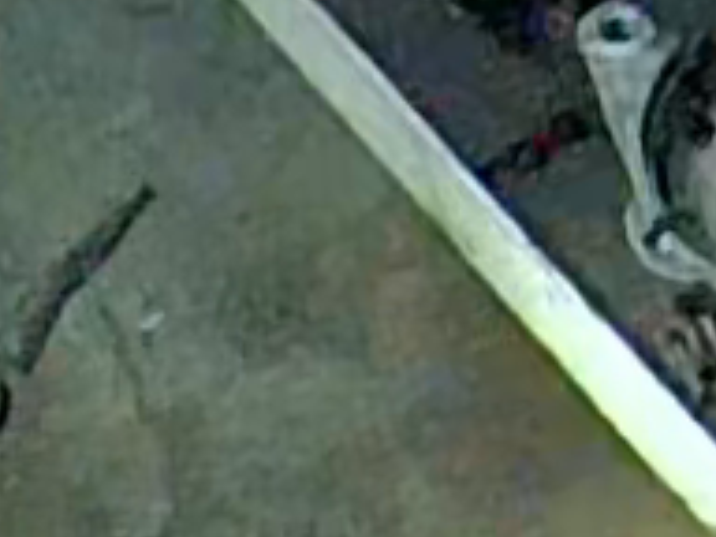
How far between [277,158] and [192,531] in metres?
0.166

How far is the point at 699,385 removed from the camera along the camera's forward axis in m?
0.697

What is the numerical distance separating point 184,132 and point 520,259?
0.651ft

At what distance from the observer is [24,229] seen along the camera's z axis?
841 millimetres

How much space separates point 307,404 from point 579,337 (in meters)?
0.146

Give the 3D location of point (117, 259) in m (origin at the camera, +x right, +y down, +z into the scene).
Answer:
(-0.096, -0.004, 0.838)

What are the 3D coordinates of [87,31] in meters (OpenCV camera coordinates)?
(-0.115, -0.101, 0.891)

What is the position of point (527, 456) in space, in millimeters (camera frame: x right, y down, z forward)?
(64, 72, 818)

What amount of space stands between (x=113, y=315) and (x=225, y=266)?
5.0cm

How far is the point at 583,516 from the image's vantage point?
0.806m

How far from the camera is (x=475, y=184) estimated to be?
0.726m

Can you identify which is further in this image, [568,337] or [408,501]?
[408,501]

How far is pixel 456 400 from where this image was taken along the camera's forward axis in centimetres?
82.7

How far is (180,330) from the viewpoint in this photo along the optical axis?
0.828m

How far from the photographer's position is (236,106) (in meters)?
0.875

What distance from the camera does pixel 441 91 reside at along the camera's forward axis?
2.390 ft

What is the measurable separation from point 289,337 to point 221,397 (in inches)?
1.47

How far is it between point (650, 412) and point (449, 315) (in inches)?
6.16

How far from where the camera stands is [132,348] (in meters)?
0.821
